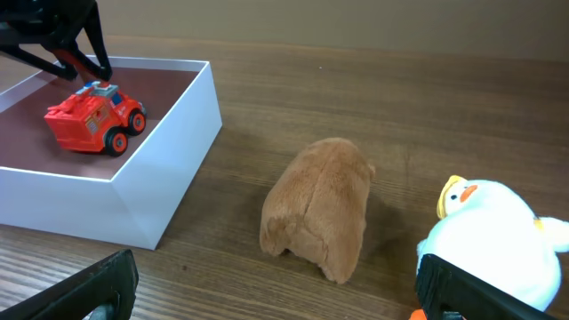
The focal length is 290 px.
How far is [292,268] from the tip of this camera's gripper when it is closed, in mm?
159

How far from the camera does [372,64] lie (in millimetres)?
516

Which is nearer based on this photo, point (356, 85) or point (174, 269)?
point (174, 269)

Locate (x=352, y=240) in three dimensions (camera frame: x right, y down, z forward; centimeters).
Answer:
(5.1, 5.8, 20.6)

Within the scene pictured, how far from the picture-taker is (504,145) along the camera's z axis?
34.9 cm

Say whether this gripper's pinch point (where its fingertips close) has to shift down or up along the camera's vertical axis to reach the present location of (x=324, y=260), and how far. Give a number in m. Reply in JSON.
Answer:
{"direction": "down", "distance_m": 0.040}

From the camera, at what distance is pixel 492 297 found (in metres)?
0.065

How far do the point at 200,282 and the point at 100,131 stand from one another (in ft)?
0.686

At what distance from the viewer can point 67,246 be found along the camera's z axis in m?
0.263

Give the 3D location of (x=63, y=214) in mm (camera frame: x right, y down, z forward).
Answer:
(-184, 47, 240)

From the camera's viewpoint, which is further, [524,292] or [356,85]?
[356,85]

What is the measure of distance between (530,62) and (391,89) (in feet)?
0.919

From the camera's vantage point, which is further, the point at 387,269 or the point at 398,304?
the point at 387,269

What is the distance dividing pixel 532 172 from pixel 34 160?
0.566m

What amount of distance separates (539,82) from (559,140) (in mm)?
159

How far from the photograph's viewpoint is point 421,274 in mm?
93

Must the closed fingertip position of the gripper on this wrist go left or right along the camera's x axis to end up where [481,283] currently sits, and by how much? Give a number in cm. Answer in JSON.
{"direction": "right", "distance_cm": 5.0}

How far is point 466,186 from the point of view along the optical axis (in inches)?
9.69

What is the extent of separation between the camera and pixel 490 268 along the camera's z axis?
16.6 cm

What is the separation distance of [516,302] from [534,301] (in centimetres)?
14.6

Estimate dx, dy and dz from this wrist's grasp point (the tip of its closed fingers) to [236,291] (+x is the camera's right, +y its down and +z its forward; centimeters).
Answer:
(-3.6, 7.1, 13.5)

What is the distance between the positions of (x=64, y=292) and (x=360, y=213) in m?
0.180

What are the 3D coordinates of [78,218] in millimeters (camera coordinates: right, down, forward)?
(-171, 50, 241)

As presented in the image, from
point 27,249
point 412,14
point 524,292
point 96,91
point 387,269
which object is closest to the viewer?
point 524,292

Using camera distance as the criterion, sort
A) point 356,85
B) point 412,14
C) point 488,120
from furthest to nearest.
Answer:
point 412,14, point 356,85, point 488,120

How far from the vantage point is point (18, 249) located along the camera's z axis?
0.860 ft

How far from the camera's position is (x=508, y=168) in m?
0.320
